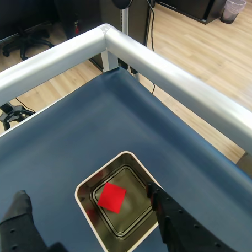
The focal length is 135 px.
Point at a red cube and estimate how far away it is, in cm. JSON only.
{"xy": [112, 197], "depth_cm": 19.0}
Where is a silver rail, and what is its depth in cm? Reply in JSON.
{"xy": [196, 94], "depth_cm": 17.5}
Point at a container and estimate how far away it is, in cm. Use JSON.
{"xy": [134, 208], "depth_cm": 19.4}
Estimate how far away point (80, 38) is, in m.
0.23
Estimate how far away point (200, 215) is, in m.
0.20
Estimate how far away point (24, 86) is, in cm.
21.1
